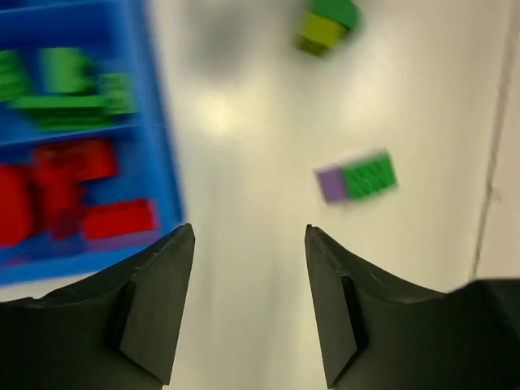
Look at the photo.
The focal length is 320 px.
Do you agree or disagree: the gripper isn't to the left of the purple brick seen at (329, 178) in the wrist camera image.
A. agree
B. disagree
B
Imagine arms parked at each side of the frame. Which arm, right or left, would need to stretch less to reach the green brick seen at (369, 176)?
A. right
B. left
A
Is a right pan the correct fix for the green brick seen at (369, 176) being off-centre?
A. yes
B. no
A
